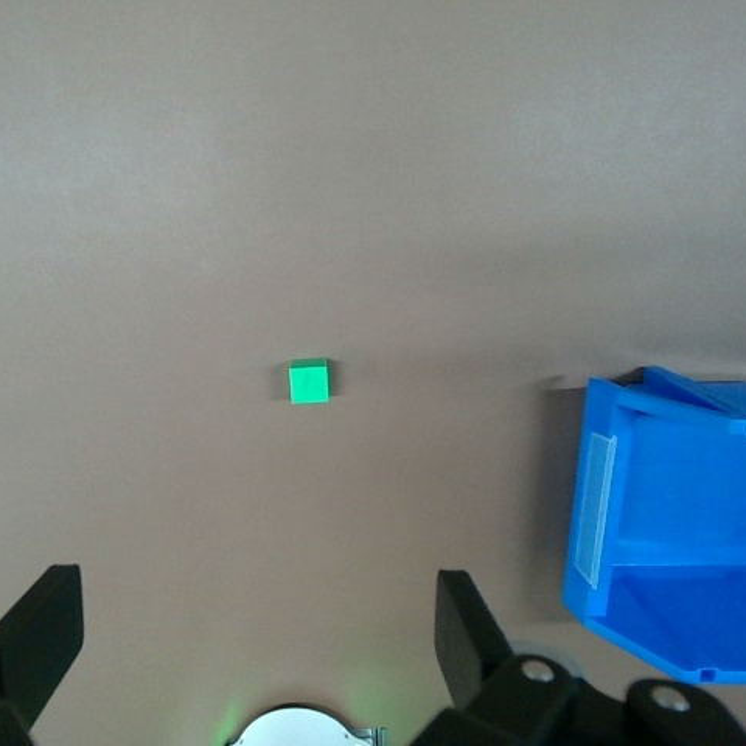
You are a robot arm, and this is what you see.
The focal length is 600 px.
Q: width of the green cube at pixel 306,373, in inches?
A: Somewhere near 1.4 inches.
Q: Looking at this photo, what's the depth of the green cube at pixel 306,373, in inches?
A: The camera is 22.3 inches from the green cube at pixel 306,373.
